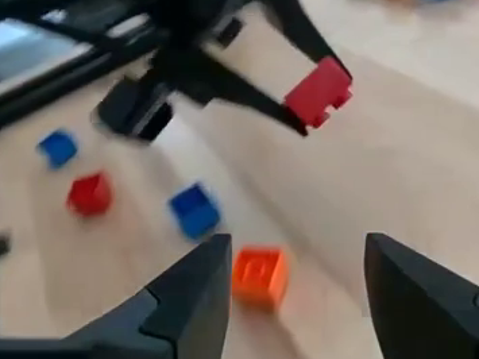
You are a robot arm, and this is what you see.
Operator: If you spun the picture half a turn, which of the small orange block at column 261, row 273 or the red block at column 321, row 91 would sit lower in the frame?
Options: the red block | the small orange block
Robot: the red block
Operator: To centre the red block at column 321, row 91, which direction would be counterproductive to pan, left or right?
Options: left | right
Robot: left
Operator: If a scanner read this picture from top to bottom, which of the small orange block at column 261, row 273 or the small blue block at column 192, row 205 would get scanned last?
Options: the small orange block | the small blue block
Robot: the small orange block
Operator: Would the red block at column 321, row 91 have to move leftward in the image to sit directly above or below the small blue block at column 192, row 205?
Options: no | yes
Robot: yes
